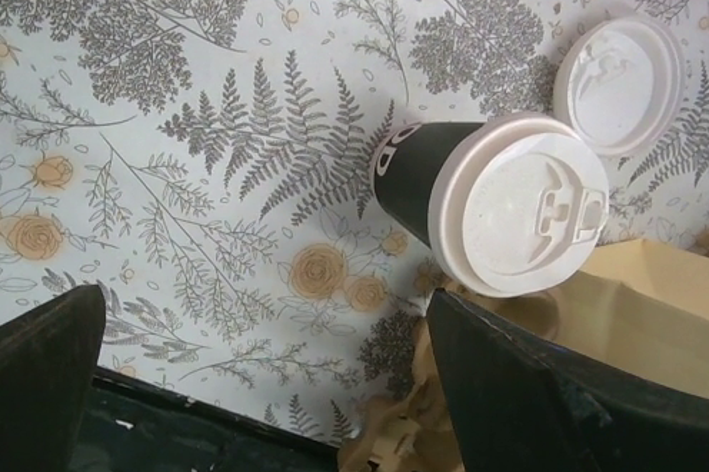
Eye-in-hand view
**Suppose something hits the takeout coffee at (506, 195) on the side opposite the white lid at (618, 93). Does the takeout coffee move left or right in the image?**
right

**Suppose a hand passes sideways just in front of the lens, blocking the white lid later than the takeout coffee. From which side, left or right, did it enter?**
left

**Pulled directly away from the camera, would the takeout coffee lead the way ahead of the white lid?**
no

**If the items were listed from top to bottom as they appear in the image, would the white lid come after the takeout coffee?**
no

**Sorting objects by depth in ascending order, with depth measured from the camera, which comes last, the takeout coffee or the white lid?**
the white lid

